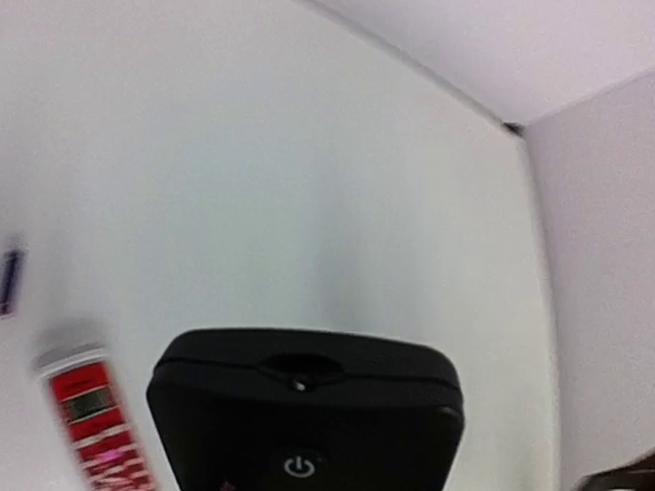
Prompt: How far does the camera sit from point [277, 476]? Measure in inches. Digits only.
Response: 2.3

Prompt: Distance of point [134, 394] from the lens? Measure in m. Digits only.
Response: 0.283

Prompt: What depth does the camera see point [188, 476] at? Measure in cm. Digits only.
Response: 6.2

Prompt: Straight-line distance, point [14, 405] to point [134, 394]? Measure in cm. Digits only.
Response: 8.3

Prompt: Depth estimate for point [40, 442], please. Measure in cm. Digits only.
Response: 23.2

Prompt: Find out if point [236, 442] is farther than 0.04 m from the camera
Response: Yes.

